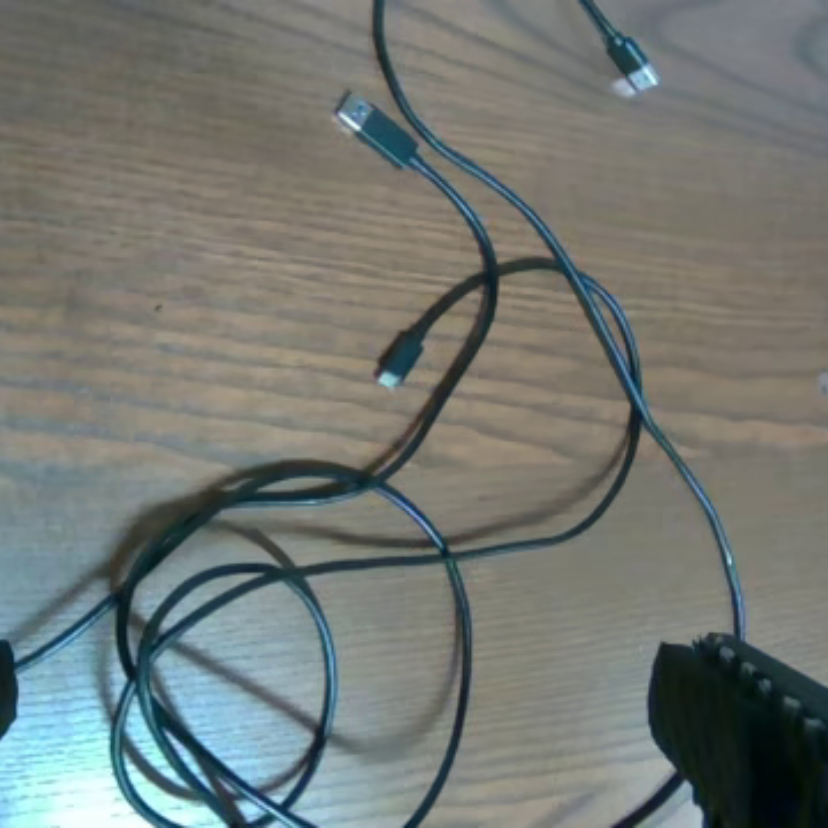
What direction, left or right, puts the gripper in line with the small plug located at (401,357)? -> right
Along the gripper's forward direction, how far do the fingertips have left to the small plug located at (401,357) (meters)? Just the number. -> 0.258
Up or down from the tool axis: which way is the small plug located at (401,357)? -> down
